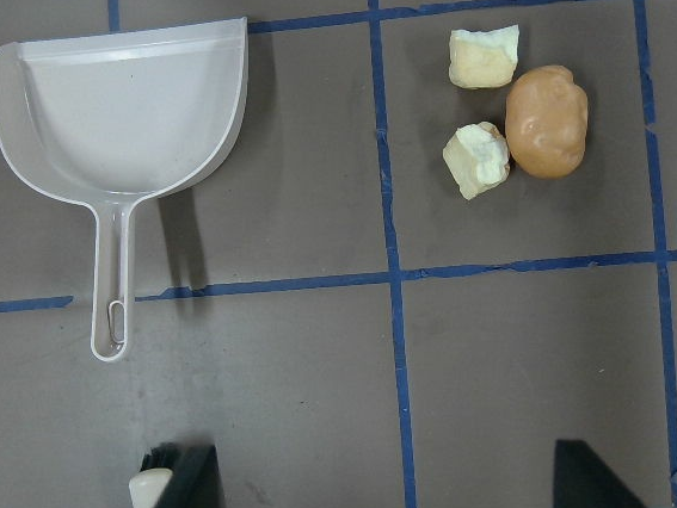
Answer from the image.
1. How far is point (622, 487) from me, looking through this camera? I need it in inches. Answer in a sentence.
The camera is 4.6 in from point (622, 487).
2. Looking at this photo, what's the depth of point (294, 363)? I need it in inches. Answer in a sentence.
It's 20.1 in away.
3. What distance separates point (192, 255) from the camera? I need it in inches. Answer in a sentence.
The camera is 20.3 in from point (192, 255).
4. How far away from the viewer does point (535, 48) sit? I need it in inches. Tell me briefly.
Around 19.5 in.
